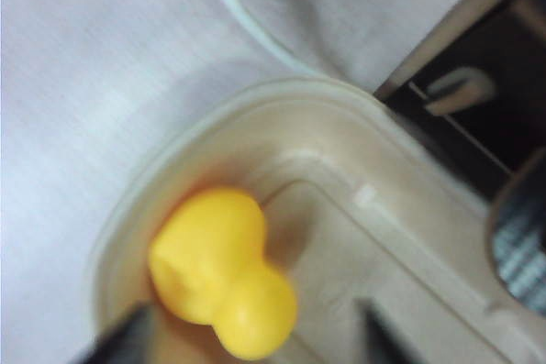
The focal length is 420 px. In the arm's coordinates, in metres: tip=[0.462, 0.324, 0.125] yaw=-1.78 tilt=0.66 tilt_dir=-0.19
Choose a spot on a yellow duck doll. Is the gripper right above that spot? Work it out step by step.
Yellow duck doll: pixel (221, 268)
Where the gripper would land: (274, 272)
Offset right in the picture ≈ -0.017 m
Offset up in the picture ≈ 0.002 m
Picture right, in the arm's axes = (cos(yaw), sin(yaw)) = (cos(-1.78), sin(-1.78)) = (-0.208, -0.978)
Picture up, in the arm's axes = (-sin(yaw), cos(yaw)) = (0.978, -0.208)
Move = offset right * picture right + offset up * picture up = -0.017 * (-0.208, -0.978) + 0.002 * (0.978, -0.208) = (0.005, 0.016) m
New position = tip + move = (0.462, 0.324) + (0.005, 0.016) = (0.467, 0.340) m
Length of the move = sqrt(0.005^2 + 0.016^2) = 0.017 m
Lined up (within 0.02 m)? 0.017 < 0.02, so yes
